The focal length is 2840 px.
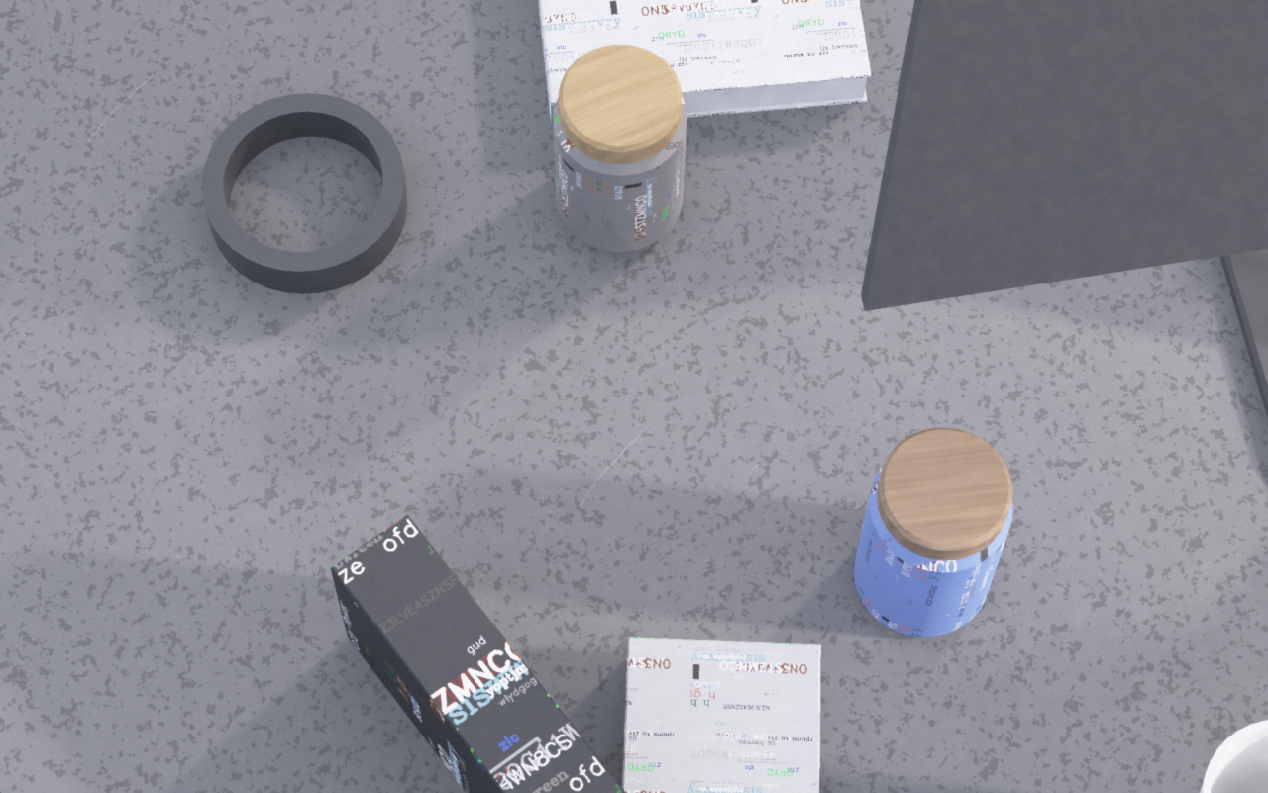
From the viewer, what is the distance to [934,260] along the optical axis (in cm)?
118.6

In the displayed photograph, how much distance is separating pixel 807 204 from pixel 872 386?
10.1 cm

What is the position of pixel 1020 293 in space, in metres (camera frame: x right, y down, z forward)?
(0.185, -0.049, 1.358)

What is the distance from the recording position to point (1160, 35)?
1048 millimetres

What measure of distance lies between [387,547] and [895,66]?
38.4cm

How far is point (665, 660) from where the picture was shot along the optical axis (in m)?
1.252

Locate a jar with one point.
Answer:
(619, 148)

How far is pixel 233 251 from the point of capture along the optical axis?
1339mm

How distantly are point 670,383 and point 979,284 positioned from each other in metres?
0.183

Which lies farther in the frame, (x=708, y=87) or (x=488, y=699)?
(x=708, y=87)

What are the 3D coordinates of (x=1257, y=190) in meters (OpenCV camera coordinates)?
(0.259, -0.085, 1.181)

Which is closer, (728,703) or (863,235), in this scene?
(728,703)

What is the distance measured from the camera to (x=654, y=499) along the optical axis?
4.306 feet

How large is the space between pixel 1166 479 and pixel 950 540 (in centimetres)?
17.5

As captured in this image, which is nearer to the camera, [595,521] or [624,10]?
[595,521]

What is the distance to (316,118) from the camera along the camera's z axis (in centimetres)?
137.3

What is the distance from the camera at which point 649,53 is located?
1.294 metres

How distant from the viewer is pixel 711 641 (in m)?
1.255
